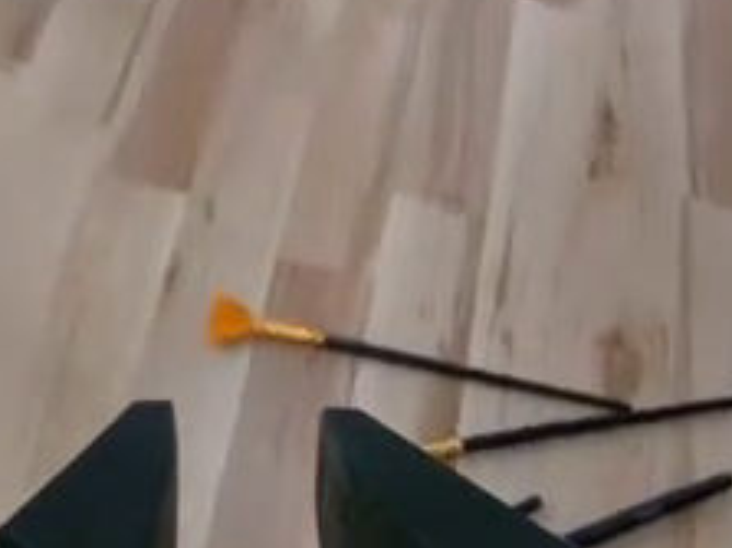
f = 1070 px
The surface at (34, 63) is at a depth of 482 millimetres.
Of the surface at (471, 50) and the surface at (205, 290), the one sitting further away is the surface at (471, 50).
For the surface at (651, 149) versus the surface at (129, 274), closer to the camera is the surface at (129, 274).
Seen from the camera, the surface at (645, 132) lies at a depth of 551 millimetres.
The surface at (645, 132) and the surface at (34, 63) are 296 millimetres apart.
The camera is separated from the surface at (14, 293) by 423 millimetres.
